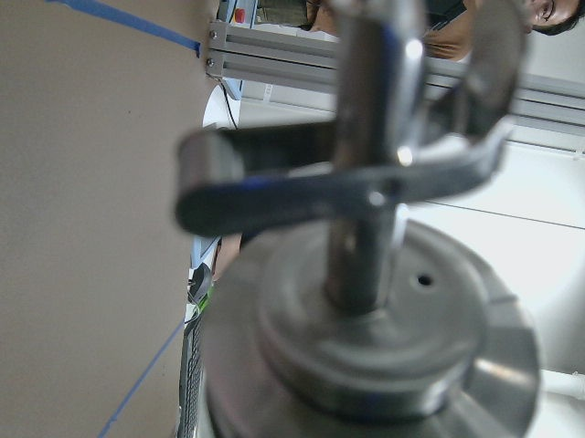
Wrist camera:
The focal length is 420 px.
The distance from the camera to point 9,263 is 25.3 centimeters.
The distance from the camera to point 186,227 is 8.9 centimeters.
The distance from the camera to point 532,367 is 11.9 centimeters.
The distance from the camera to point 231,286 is 14.3 centimeters.
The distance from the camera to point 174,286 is 58.7 centimeters.
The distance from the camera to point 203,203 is 8.8 centimeters.
